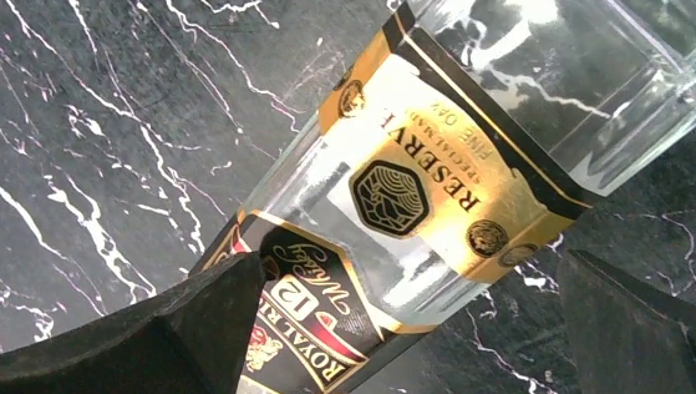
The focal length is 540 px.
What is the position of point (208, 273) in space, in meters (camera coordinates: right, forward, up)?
(-0.031, 0.129, -0.018)

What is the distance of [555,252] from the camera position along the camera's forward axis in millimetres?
186

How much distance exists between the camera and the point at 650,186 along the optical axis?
16.1 cm

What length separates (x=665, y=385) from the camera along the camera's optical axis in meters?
0.082

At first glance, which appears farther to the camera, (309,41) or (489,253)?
(309,41)

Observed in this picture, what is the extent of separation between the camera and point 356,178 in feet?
0.431

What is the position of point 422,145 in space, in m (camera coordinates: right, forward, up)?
(0.017, 0.121, 0.012)

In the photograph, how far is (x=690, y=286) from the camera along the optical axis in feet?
0.554

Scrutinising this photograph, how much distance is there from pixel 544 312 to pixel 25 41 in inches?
9.80

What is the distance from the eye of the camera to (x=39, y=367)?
7.7cm

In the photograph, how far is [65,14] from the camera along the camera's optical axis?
0.777 feet

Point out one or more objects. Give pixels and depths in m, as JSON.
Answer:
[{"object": "wine bottle", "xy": [585, 40], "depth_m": 0.100}]

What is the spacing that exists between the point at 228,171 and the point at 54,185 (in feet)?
0.370

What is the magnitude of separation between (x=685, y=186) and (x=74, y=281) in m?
0.313

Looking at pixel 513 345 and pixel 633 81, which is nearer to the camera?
pixel 633 81

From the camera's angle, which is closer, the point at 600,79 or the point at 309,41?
the point at 600,79

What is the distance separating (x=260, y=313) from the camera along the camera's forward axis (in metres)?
0.161

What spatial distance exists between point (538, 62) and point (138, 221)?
0.225m
